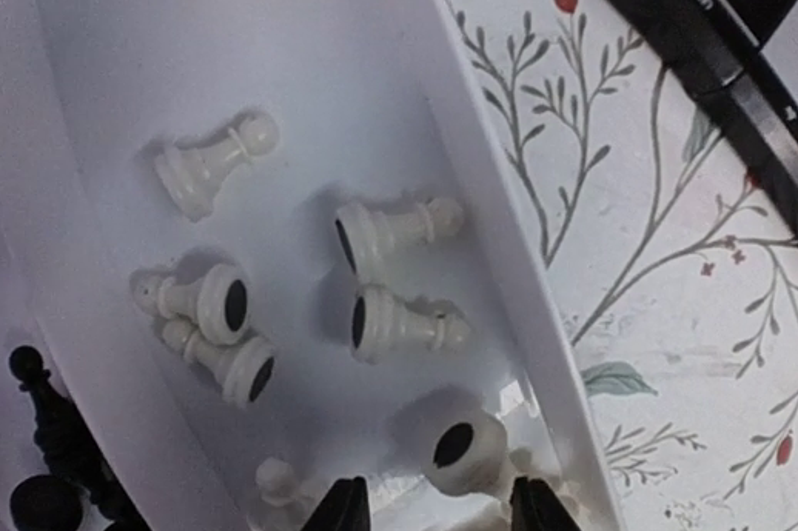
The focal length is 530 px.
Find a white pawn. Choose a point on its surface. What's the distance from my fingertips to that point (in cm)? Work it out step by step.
Where the fingertips would meet: pixel (441, 501), depth ≈ 9.4 cm
White pawn: pixel (387, 327), depth ≈ 9.8 cm
Forward = object depth - fingertip depth = 9.8 - 9.4 = 0.4 cm
Right of the fingertips ≈ -1.0 cm
Down from the fingertips ≈ -3.4 cm
Straight-line distance = √(forward² + right² + down²) = √(0.4² + (-1.0)² + (-3.4)²) = 3.6 cm
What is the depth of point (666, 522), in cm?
12.7
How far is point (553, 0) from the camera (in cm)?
10.8
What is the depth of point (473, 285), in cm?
11.2
